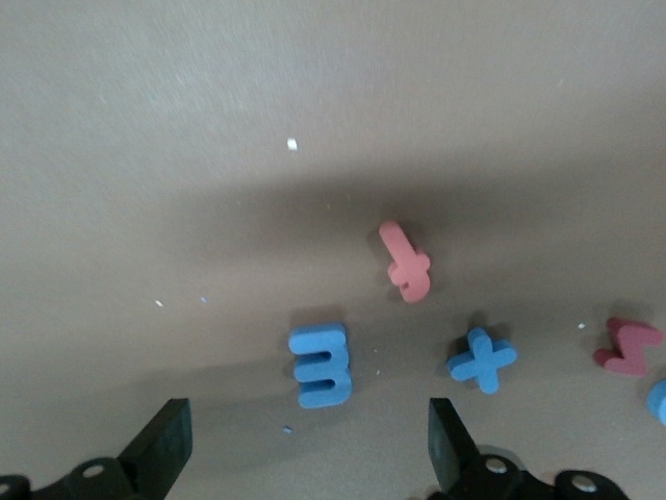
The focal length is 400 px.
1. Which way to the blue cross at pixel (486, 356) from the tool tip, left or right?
Right.
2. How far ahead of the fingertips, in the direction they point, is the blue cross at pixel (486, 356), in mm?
It's 12 mm.
